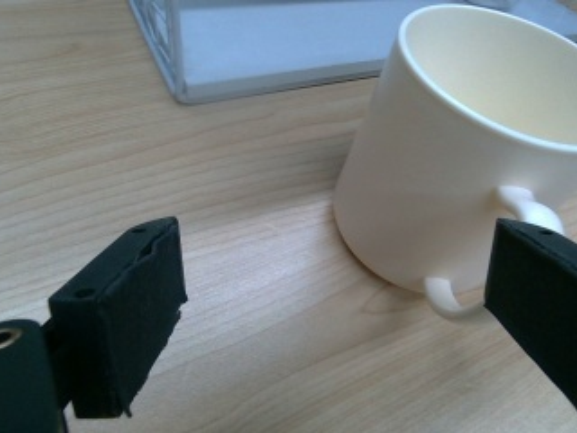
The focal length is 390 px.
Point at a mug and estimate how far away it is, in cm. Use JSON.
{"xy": [473, 154], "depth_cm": 11.3}
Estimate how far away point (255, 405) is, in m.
0.138
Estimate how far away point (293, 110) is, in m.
0.241
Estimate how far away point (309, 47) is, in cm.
25.9
